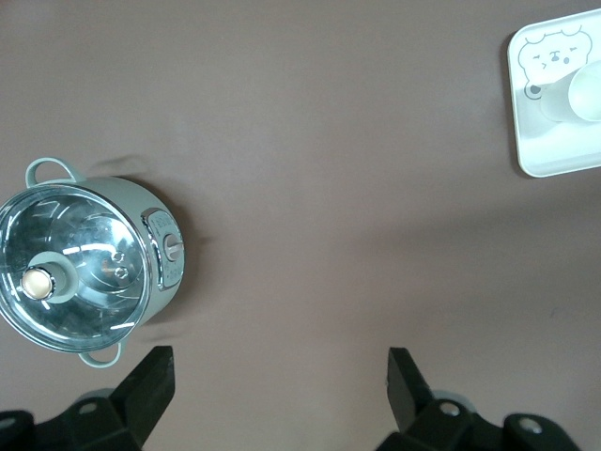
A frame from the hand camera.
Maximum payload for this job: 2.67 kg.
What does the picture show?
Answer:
A pale green electric pot with a clear lid and a white tray holding a white cup sit on a plain surface, with black gripper parts at the bottom edge.
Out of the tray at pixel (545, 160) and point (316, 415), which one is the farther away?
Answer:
point (316, 415)
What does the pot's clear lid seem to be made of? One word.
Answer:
Glass
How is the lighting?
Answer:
Soft and somewhat dim, with gentle shadows
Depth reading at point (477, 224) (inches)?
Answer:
22.9 inches
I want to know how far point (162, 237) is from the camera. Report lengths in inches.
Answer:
20.4 inches
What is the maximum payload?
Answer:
The maximum payload is 2.67 kg.
